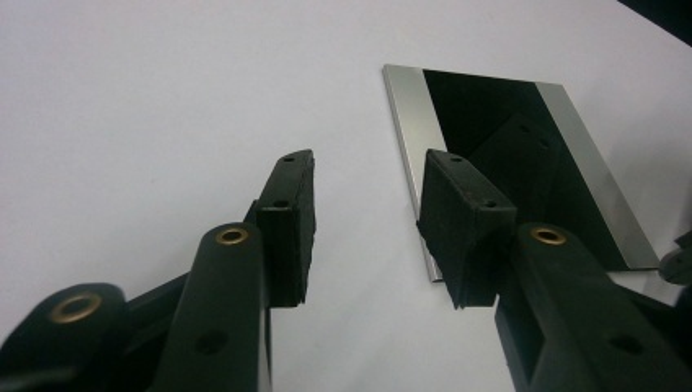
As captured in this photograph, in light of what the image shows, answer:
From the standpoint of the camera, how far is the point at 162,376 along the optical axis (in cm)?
4.6

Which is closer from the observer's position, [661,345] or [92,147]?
[661,345]

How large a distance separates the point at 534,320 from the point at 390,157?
0.532 feet

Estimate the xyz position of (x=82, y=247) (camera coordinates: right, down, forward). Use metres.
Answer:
(-0.115, 0.022, 0.153)

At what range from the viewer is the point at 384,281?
0.178 metres

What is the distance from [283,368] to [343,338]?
2.9 centimetres

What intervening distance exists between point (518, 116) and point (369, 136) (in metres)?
0.124

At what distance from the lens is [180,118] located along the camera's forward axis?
19.8cm

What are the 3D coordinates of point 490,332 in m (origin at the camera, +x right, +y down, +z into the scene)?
(0.072, 0.068, 0.177)

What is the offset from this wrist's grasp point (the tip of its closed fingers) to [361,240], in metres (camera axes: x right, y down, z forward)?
(0.003, 0.028, 0.079)

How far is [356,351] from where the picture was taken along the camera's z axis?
0.518 ft

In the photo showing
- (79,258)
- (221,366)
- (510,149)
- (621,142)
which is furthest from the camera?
(621,142)

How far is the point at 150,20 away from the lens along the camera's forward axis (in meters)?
0.232

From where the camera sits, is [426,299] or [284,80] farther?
[284,80]

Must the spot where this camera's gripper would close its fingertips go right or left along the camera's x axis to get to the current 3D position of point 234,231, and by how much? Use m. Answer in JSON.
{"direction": "left", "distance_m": 0.030}

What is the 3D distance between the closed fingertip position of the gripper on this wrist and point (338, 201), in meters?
0.088

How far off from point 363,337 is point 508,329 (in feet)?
0.326

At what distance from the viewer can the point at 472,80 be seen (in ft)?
0.898

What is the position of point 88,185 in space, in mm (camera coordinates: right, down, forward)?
(-123, -5, 167)

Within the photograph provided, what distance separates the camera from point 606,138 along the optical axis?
28.3cm

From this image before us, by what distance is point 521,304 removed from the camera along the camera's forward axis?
70 mm

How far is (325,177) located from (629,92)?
31.5cm

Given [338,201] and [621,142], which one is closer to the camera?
[338,201]

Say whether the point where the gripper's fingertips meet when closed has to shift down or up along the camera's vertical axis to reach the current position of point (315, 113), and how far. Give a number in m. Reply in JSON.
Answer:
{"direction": "up", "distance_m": 0.047}

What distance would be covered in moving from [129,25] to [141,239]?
5.97 inches

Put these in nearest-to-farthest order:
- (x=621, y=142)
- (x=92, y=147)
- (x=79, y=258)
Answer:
(x=79, y=258) < (x=92, y=147) < (x=621, y=142)

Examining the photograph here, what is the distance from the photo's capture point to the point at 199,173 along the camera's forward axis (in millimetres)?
184
